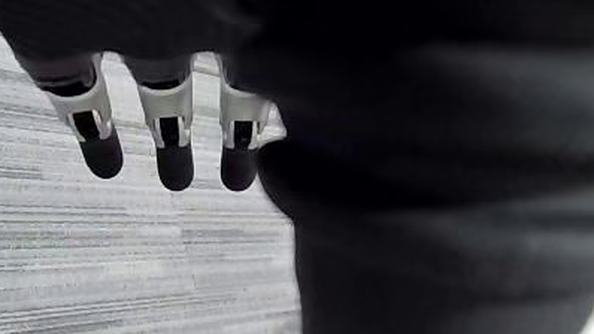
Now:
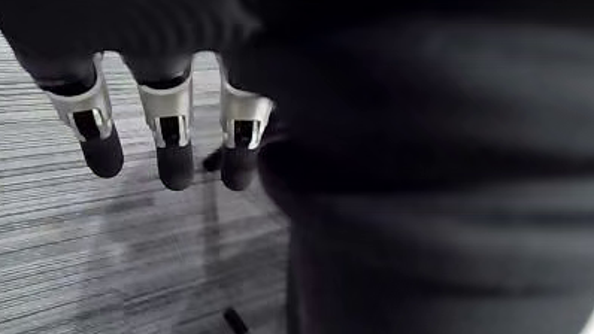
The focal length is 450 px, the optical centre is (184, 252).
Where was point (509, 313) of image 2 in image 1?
on the gripper
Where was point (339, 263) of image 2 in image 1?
on the gripper
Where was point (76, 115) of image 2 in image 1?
on the gripper
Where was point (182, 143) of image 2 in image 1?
on the gripper
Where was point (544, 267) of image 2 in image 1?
on the gripper
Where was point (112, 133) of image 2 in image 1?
on the gripper
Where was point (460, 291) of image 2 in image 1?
on the gripper
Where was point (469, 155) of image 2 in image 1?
on the gripper
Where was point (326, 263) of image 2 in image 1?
on the gripper
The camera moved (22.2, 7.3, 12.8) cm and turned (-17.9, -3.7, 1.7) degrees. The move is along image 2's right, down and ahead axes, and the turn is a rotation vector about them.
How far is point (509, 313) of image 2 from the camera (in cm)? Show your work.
Same point in image 1: it moves with the camera, so can't triangulate
Depth by eye ≈ 6.0 cm
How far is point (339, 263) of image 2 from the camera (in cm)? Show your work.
Same point in image 1: it moves with the camera, so can't triangulate
Depth by eye ≈ 6.7 cm
